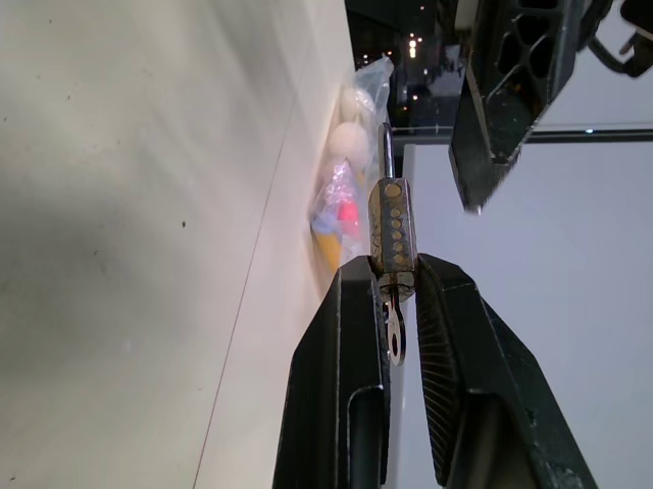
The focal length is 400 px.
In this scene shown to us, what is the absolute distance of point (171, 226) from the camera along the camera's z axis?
0.183 meters

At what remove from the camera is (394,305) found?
0.098m

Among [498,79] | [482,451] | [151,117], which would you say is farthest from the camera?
[151,117]

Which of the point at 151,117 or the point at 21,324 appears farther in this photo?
the point at 151,117

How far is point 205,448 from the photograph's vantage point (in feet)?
0.743

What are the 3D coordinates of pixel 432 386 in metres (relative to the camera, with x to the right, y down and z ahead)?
(0.019, 0.025, 0.070)

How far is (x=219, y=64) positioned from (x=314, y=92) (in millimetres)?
195

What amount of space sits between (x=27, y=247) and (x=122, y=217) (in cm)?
4.0

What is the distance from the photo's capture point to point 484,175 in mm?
105

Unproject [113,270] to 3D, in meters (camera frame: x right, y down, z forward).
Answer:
(-0.076, 0.010, 0.147)

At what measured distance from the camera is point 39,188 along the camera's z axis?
0.380 ft

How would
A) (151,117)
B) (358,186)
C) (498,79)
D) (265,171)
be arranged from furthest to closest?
(358,186) > (265,171) > (151,117) > (498,79)

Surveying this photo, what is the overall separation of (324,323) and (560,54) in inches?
3.29

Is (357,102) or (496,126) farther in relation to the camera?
(357,102)

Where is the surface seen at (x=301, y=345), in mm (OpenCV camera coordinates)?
(-3, 17, 69)

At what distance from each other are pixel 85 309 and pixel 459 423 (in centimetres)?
12.4

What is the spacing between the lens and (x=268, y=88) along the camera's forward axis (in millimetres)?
294

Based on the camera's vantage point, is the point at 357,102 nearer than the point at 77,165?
No

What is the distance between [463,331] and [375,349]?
1.5cm

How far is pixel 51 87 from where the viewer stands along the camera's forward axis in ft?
0.386

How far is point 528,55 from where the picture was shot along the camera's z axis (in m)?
0.094

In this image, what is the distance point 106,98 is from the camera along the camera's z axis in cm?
13.9

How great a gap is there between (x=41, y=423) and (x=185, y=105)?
0.139 m
